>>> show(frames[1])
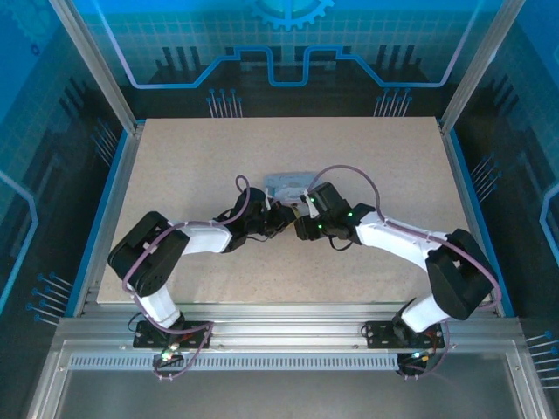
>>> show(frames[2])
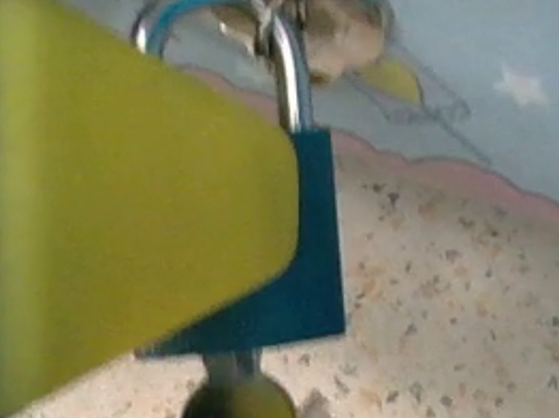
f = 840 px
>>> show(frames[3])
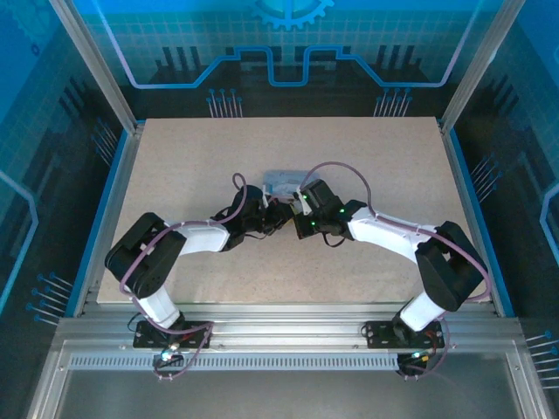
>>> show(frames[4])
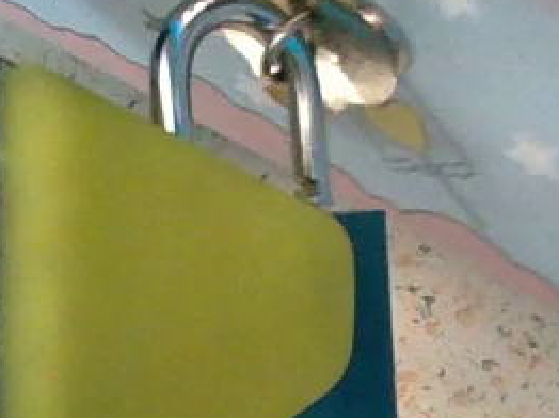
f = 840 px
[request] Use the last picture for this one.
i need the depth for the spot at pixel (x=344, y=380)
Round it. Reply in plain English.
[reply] Somewhere near 3 inches.
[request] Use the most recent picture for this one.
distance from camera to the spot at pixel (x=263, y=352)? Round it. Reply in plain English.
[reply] 3 inches.
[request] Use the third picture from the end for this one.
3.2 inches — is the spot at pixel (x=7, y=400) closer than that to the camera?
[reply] yep
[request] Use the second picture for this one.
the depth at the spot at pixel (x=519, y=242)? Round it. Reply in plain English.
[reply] I'd say 6 inches.
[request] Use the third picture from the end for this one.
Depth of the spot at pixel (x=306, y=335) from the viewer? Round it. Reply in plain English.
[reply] Approximately 4 inches.
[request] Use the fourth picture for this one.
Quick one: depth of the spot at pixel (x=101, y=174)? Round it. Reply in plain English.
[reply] It's about 2 inches away.
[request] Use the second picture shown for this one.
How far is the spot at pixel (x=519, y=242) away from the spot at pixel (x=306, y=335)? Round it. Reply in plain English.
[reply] It comes to 3 inches.
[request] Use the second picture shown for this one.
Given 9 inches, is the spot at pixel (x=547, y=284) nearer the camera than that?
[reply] yep
